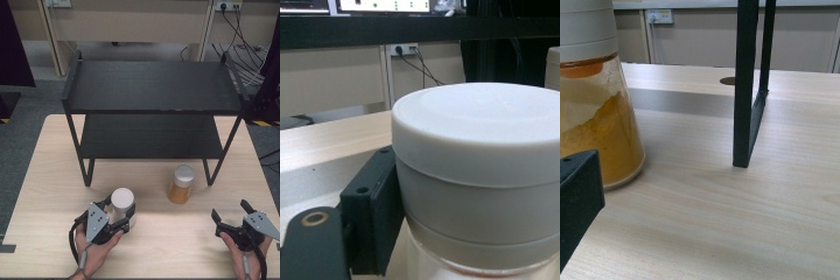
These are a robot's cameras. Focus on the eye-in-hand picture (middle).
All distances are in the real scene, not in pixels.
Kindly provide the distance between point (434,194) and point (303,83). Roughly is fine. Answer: ~55 inches
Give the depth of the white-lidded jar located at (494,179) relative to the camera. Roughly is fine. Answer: ~2 inches
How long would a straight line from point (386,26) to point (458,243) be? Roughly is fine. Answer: ~5 inches
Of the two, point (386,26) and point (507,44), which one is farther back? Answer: point (507,44)
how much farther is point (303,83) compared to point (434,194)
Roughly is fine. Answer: ~50 inches
